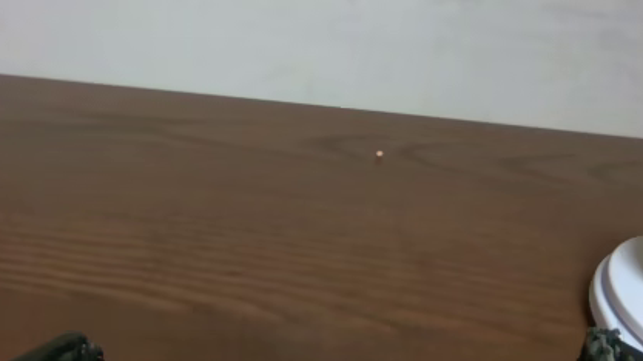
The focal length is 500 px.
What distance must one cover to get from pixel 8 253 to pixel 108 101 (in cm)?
26.7

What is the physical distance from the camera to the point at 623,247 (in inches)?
13.15

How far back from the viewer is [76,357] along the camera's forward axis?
0.087 metres

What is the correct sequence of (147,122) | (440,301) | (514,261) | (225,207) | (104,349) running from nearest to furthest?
1. (104,349)
2. (440,301)
3. (514,261)
4. (225,207)
5. (147,122)

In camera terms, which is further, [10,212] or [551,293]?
[10,212]

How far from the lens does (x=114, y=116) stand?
53.7 cm

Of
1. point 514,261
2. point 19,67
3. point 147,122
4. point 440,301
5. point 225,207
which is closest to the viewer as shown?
point 440,301

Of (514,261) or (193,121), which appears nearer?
(514,261)

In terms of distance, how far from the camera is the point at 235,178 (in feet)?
1.465

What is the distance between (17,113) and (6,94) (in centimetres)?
5.9

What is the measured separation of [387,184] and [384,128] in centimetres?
12.1

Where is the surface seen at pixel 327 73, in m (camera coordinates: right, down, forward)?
(0.008, -0.125, 0.589)

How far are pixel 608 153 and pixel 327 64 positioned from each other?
0.334 m

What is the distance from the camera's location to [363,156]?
0.499m

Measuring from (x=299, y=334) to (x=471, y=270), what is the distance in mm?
139

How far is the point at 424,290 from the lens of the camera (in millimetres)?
340

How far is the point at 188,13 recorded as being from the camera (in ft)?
1.859

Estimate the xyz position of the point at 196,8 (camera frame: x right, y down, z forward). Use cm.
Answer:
(-13.7, -19.0, 56.3)

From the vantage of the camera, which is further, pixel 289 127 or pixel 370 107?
pixel 370 107

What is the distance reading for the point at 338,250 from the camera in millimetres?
370

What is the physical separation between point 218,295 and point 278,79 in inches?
13.21

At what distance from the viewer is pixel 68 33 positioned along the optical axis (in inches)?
23.23

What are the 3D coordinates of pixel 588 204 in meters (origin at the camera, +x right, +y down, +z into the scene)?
(0.248, 0.022, 0.451)
